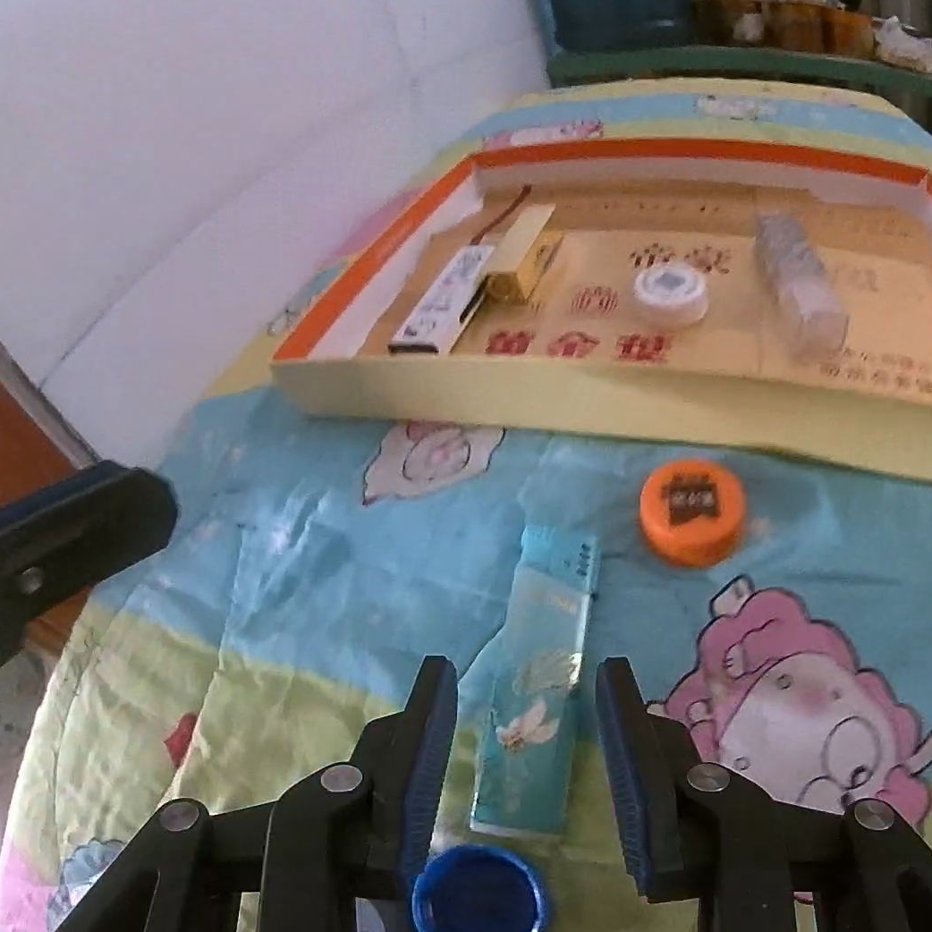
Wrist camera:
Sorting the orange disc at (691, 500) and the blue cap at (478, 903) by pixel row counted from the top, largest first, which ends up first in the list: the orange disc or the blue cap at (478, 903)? The blue cap.
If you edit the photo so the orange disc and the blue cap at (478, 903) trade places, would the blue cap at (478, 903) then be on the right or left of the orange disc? Right.
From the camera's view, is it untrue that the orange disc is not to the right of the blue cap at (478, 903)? Yes.
